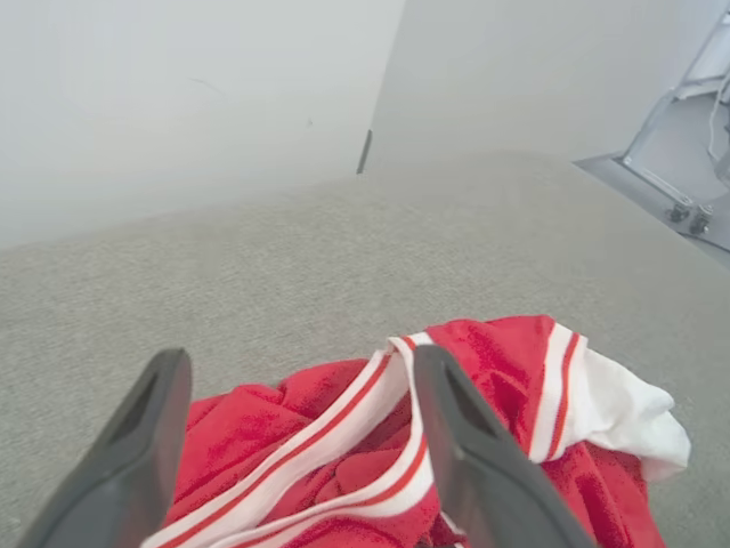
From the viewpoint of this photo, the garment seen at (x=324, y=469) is 217 mm away.
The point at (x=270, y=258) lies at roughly 389 mm from the camera.
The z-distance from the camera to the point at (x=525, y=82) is 1003 mm.
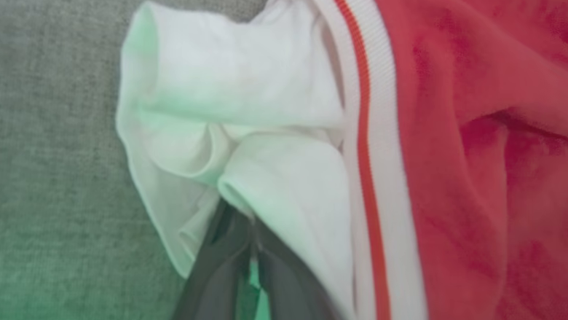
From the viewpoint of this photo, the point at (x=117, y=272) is 76 mm away.
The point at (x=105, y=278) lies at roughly 75 mm from the camera.
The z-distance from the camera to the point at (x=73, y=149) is 75 mm.
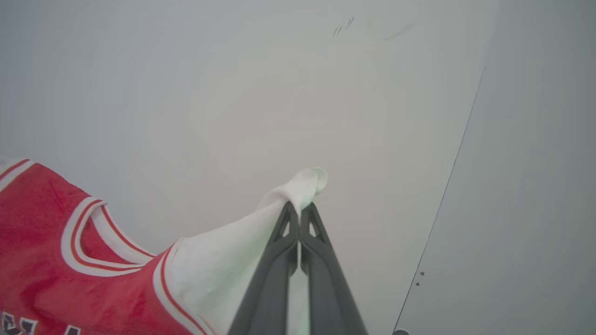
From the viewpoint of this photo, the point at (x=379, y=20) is 378 mm away.
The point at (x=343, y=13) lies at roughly 385 mm from the camera.
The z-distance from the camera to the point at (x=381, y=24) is 378 mm.
